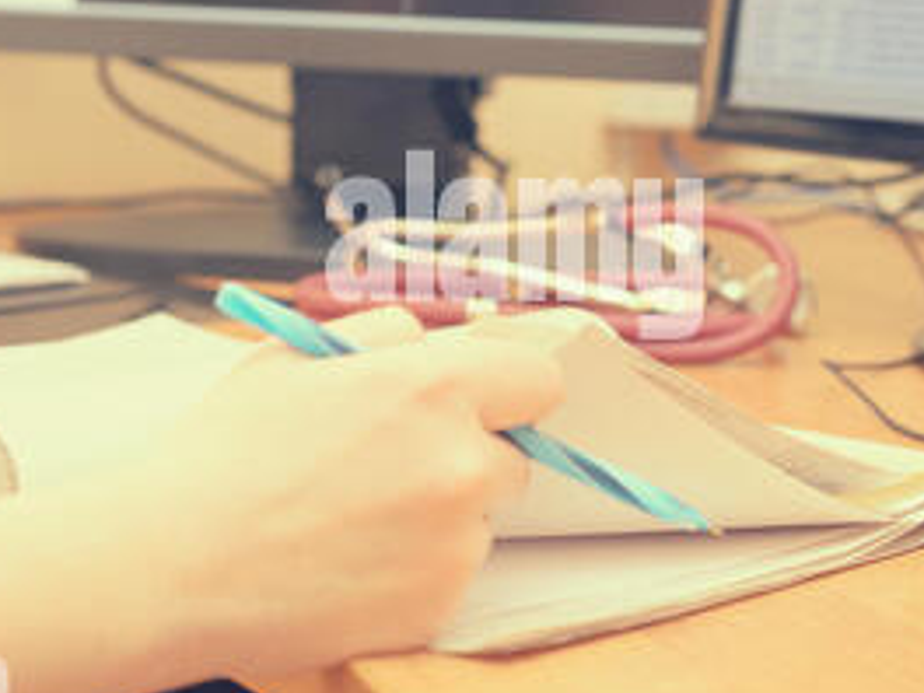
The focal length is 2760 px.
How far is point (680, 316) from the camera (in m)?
1.076
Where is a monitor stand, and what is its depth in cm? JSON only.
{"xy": [299, 208], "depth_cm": 133.5}
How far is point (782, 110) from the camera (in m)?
1.116
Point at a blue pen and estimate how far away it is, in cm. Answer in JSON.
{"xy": [519, 439], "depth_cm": 75.9}
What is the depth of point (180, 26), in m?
1.268
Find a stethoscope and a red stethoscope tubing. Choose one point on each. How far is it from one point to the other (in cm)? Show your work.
Stethoscope: pixel (523, 288), depth ≈ 108.2 cm
Red stethoscope tubing: pixel (624, 323), depth ≈ 106.2 cm
Difference in the image plane ≈ 4.1 cm
Depth difference = 108.2 - 106.2 = 2.0 cm
Straight-line distance = sqrt(difference in the image plane^2 + depth difference^2) = sqrt(4.1^2 + 2.0^2) = 4.6 cm
